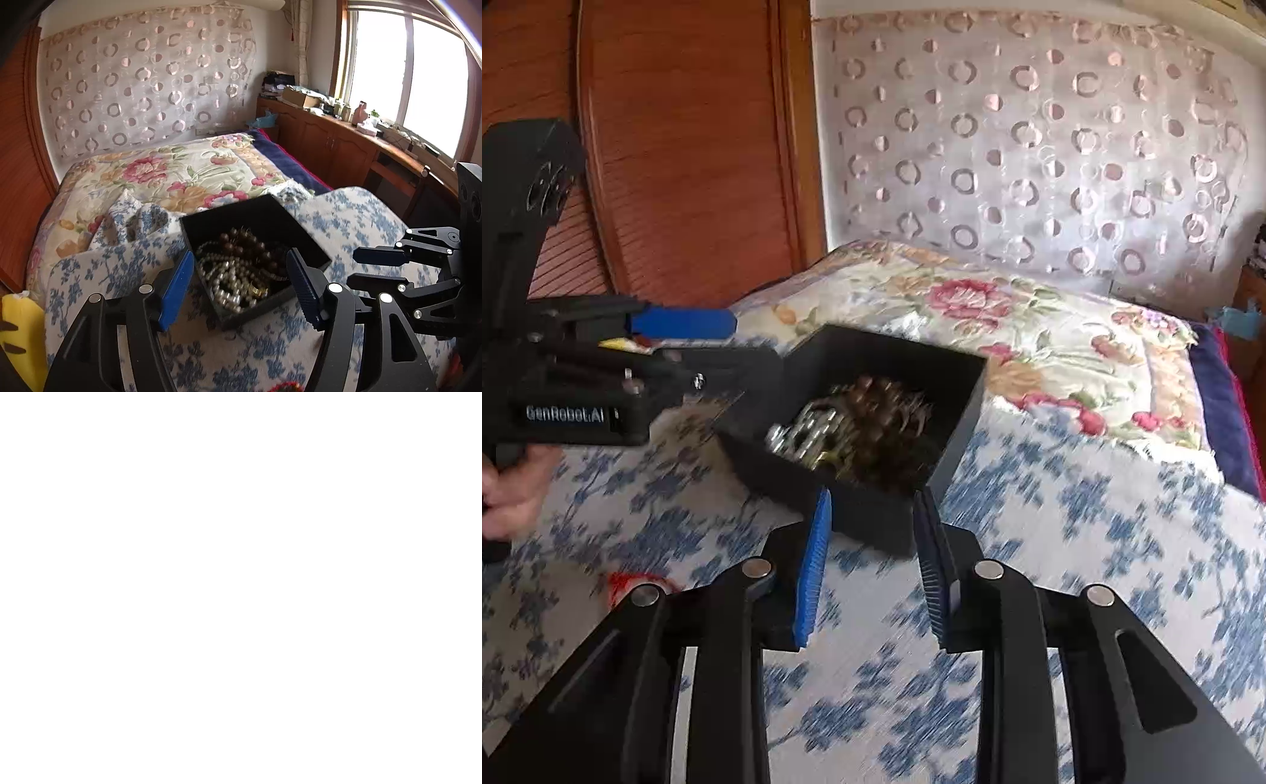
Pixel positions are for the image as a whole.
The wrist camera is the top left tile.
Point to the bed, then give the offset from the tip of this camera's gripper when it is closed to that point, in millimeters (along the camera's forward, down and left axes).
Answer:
(181, 175), offset (772, -187, 303)

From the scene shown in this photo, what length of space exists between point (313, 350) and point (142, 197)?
0.811 m

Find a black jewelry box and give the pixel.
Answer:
(256, 238)

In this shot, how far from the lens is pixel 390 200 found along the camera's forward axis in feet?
4.136

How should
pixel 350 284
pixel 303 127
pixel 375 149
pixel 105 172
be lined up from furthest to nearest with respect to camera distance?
pixel 303 127
pixel 375 149
pixel 105 172
pixel 350 284

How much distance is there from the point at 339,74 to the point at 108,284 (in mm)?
2181

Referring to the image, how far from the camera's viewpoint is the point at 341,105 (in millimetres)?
1365

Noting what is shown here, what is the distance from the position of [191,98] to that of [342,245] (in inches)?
76.09

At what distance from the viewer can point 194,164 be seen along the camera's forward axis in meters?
0.998

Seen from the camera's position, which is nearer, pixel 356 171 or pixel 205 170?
pixel 205 170

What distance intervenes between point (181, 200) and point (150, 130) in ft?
4.494

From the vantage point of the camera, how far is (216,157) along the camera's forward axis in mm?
1067

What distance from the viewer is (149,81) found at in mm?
1329

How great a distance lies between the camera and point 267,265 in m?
0.200

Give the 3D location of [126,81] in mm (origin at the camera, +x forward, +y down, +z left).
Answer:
(1210, -1160, 1077)

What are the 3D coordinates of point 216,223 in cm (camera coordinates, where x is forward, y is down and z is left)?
(23.1, 2.2, 3.0)

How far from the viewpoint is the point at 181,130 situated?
181.8 cm

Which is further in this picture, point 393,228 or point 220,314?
point 393,228

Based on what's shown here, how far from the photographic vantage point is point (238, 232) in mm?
230
